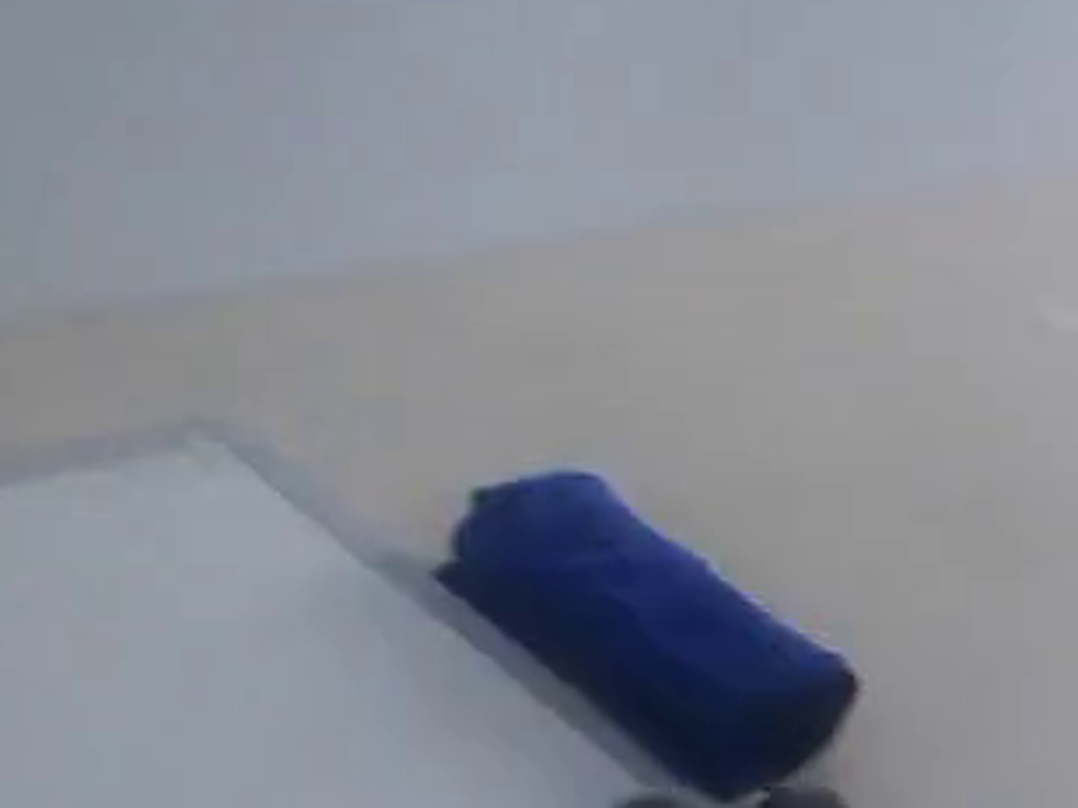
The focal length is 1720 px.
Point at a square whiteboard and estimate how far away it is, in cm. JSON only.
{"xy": [54, 795], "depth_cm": 50.0}
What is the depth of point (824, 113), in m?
1.00
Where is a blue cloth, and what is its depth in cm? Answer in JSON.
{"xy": [621, 610], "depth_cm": 58.5}
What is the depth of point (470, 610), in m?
0.62
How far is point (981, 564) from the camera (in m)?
0.71
